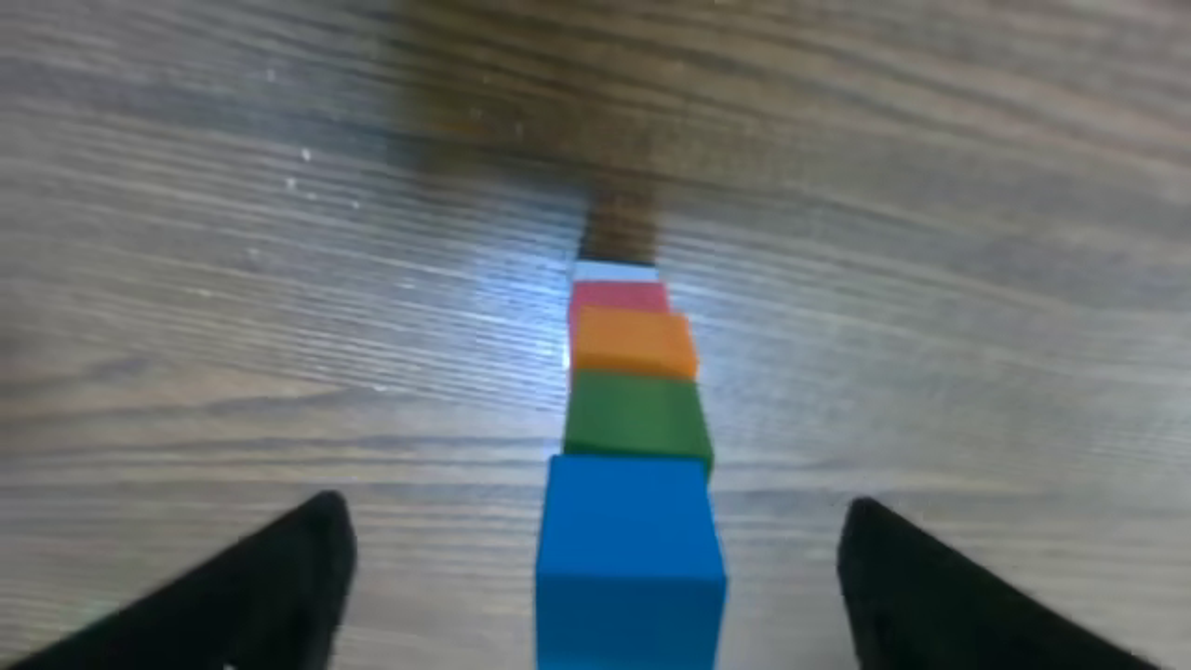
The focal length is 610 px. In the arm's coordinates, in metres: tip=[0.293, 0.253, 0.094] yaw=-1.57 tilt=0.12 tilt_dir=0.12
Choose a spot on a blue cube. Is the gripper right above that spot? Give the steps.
Blue cube: pixel (629, 548)
Where the gripper would land: (594, 528)
Error right in the image ≈ 0.006 m
Error up in the image ≈ 0.007 m, ignoring height (the point only appears below the landing spot because of the viewpoint)
Image right, in the arm's axes = (cos(yaw), sin(yaw)) = (cos(-1.57), sin(-1.57)) = (0.001, -1.000)
Image up, in the arm's axes = (-sin(yaw), cos(yaw)) = (1.000, 0.001)
Move = error right × image right + error up × image up = 0.006 × (0.001, -1.000) + 0.007 × (1.000, 0.001) = (0.007, -0.006) m
New position = tip + move = (0.293, 0.253) + (0.007, -0.006) = (0.300, 0.247) m
Length of the move = √(0.007² + (-0.006)²) = 0.009 m
Lined up (within 0.02 m)? 0.009 < 0.02, so yes
